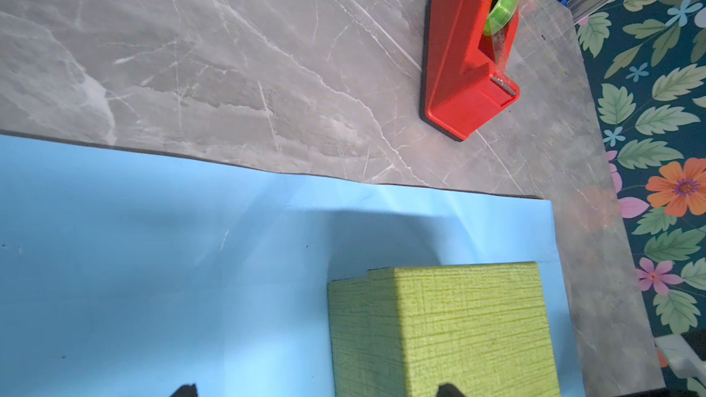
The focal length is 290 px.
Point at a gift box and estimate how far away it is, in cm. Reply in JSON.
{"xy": [438, 333], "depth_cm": 15.0}
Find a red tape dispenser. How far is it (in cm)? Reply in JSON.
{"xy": [465, 63], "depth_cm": 25.9}
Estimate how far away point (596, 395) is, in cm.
35.7
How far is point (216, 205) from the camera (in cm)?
18.3
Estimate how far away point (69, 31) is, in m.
0.16
